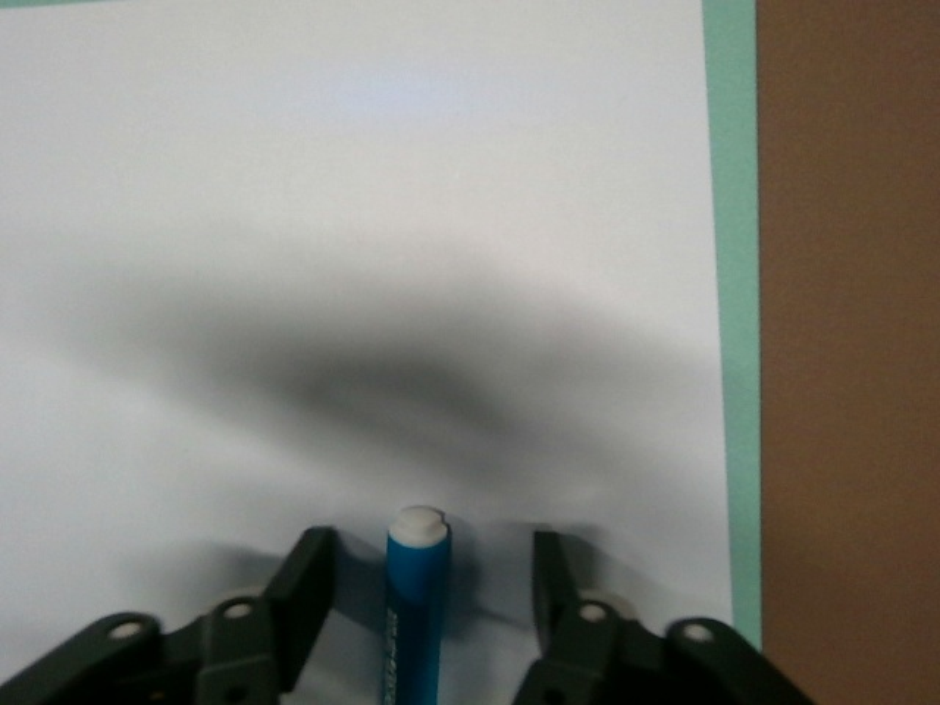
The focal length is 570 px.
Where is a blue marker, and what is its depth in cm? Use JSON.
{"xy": [419, 535], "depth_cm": 15.0}
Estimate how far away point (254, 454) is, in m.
0.15
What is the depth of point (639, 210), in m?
0.15
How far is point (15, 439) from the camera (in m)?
0.15
